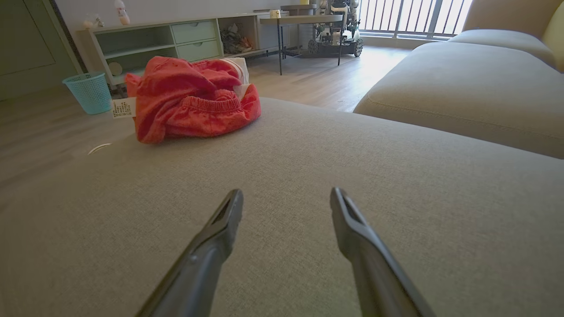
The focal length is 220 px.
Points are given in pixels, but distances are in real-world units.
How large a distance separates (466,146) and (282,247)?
0.26m

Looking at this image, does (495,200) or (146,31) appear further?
(146,31)

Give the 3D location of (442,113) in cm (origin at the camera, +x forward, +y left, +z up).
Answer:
(47.2, -35.4, 13.8)

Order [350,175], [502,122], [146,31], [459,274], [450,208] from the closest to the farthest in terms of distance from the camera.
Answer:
[459,274]
[450,208]
[350,175]
[502,122]
[146,31]

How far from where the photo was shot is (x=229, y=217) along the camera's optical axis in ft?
0.29

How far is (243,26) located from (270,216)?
274.8 centimetres

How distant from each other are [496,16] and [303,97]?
1931 millimetres

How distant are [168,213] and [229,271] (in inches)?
3.62

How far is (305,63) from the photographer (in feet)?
8.17

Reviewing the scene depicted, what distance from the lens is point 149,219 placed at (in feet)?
0.66

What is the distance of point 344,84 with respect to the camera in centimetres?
179.5

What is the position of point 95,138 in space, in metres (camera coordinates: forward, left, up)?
(1.222, 1.073, 0.214)

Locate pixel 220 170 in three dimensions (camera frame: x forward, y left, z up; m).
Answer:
(0.247, 0.070, 0.007)

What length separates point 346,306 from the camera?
0.423ft

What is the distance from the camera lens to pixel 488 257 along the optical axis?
141 mm

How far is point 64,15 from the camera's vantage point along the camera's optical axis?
4.978 ft

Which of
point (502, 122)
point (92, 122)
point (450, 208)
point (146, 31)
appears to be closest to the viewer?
point (450, 208)

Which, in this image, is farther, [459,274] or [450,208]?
[450,208]

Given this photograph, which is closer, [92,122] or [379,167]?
[379,167]

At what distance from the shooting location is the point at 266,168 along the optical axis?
0.788 feet

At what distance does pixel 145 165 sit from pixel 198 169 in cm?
7.9

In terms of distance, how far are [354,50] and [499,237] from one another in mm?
3035

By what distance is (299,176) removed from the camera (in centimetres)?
22.5
